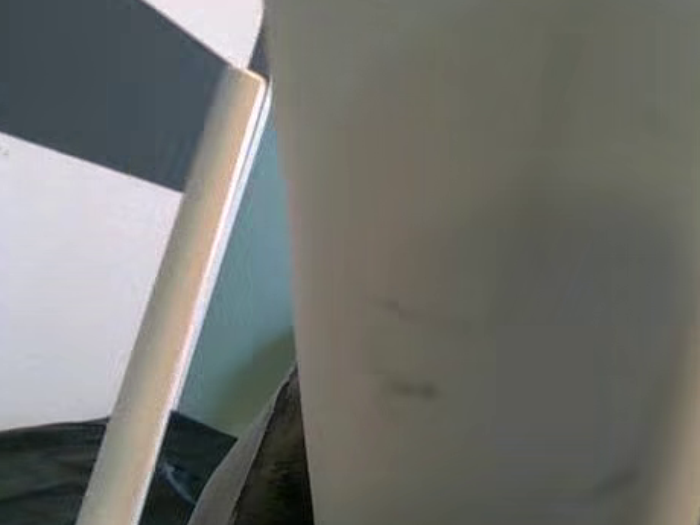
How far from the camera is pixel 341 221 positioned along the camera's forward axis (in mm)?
55

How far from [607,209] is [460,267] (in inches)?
0.52

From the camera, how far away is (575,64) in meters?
0.048

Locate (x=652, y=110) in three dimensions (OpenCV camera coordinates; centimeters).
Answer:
(2.5, -1.2, 4.8)

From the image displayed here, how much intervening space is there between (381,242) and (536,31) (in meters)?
0.021

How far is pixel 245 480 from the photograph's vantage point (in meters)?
0.064

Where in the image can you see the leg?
(521, 317)

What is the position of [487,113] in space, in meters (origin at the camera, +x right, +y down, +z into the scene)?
(0.011, -0.012, 0.049)

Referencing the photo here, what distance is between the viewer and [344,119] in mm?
54

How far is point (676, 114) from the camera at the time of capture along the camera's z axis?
48mm

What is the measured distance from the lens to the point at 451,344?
5.4cm

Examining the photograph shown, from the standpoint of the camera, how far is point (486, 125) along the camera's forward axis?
0.050m

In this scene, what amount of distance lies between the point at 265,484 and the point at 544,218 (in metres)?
0.038

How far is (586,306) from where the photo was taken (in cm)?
5.2
